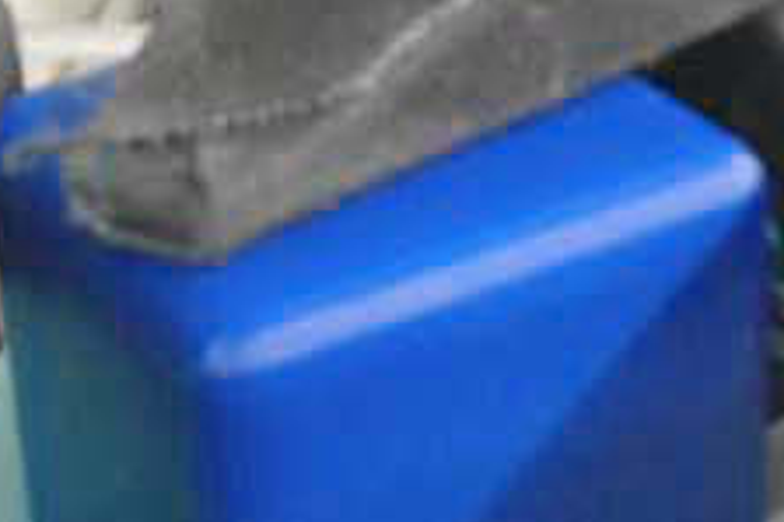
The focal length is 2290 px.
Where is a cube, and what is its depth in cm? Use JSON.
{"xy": [421, 460], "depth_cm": 13.4}
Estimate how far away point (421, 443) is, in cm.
13.3
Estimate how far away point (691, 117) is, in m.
0.15
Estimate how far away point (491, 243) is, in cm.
13.4
